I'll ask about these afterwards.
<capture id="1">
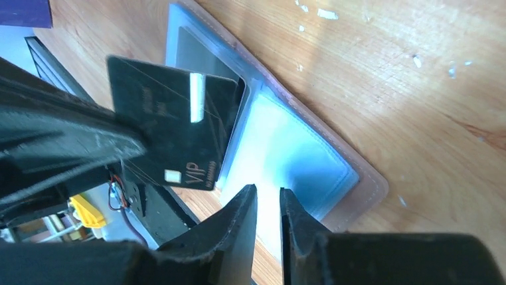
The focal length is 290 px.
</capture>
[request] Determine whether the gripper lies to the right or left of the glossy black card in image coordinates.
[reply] right
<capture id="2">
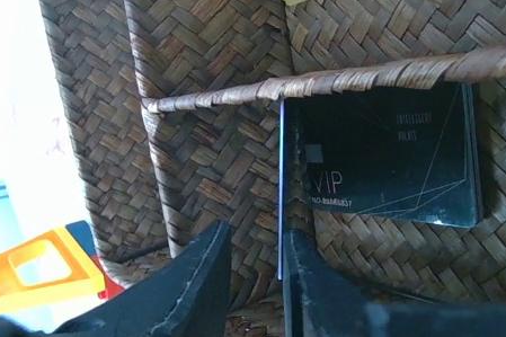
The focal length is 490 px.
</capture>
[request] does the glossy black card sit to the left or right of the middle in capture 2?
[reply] right
